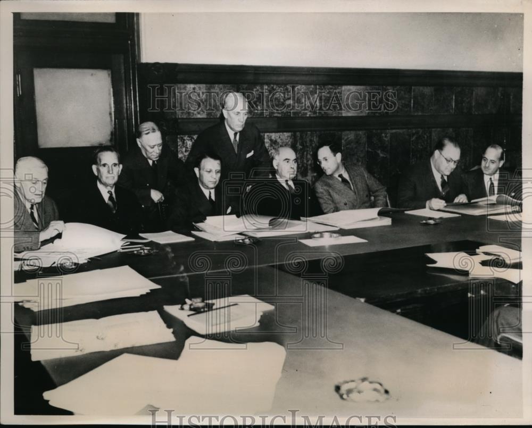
Prompt: Looking at this photo, what's the depth of the long conference table seen at column 341, row 317? Spell it out.
Response: two hundred ninety-two centimetres

